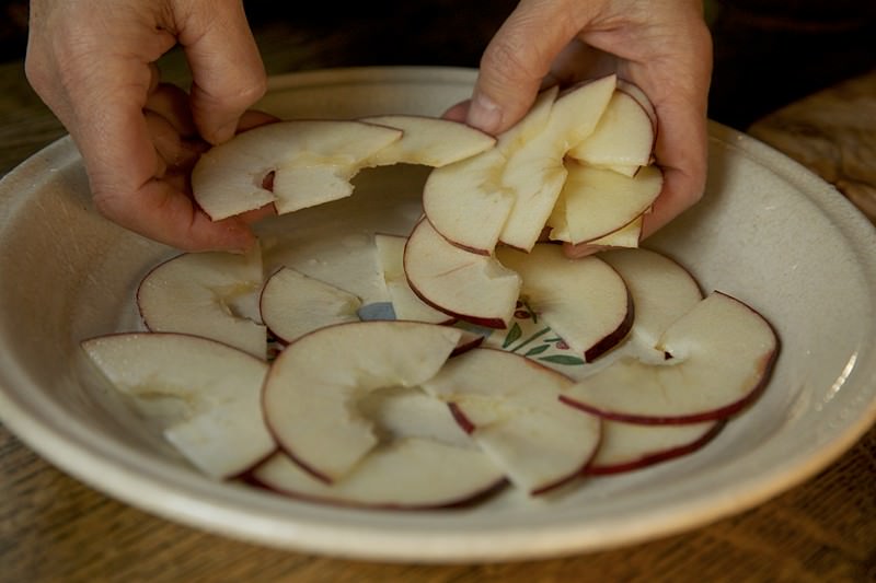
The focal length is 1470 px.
Report the point-to-point distance between the spot at pixel (131, 213) and the apple slice @ (399, 459).
1) 0.055 m
2) 0.083 m
3) 0.128 m
3)
Say which is more distant from the camera: the apple slice @ (399, 459) or the spot at pixel (452, 282).
1) the apple slice @ (399, 459)
2) the spot at pixel (452, 282)
2)
Can you measure the spot at pixel (76, 44) to the spot at pixel (452, 282)?
1) 1.458 m
2) 0.674 m
3) 0.144 m
4) 0.311 m
3)
